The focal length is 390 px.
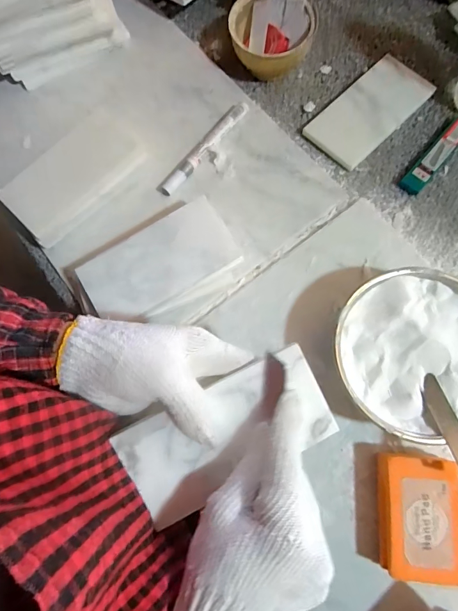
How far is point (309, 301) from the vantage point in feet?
1.315

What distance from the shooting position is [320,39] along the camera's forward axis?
19.27 inches

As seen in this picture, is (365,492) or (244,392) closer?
(244,392)

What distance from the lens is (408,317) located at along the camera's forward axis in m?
0.341

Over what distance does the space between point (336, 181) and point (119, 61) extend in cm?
31.3

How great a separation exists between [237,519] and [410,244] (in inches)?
13.11

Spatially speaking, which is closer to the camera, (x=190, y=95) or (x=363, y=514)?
(x=363, y=514)

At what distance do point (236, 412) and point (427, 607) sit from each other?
0.248 meters

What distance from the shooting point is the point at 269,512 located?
0.221m

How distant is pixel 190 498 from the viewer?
274 millimetres

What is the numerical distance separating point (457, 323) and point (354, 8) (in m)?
0.441

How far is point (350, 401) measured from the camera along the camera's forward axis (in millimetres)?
370

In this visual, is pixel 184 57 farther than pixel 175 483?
Yes

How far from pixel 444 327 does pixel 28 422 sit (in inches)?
12.95

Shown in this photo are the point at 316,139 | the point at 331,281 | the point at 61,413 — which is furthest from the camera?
the point at 316,139

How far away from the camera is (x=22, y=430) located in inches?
7.72

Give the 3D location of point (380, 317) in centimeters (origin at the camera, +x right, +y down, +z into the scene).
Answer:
(13.6, 1.1, 34.5)

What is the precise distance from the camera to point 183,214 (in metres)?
0.389

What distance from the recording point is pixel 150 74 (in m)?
0.483

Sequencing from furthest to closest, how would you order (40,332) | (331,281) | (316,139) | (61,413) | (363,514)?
(316,139), (331,281), (363,514), (40,332), (61,413)

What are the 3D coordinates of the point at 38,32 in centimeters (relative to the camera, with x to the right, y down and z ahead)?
(-21.6, -30.8, 43.5)

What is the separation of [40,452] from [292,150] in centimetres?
40.2

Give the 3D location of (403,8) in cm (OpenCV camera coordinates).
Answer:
(22.8, -38.8, 50.4)
